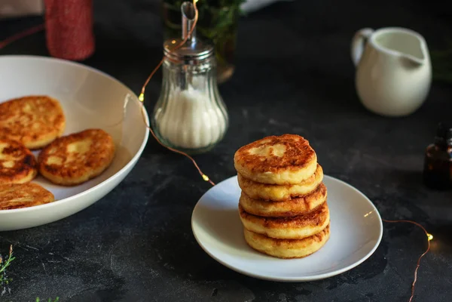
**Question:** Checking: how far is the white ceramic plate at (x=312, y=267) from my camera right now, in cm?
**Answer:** 79 centimetres.

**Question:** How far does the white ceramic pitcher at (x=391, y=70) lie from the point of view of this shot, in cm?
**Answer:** 102 centimetres.

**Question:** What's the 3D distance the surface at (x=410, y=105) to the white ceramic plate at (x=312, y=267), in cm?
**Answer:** 32 centimetres.

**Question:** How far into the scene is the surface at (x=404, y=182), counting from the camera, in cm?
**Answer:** 95 centimetres.

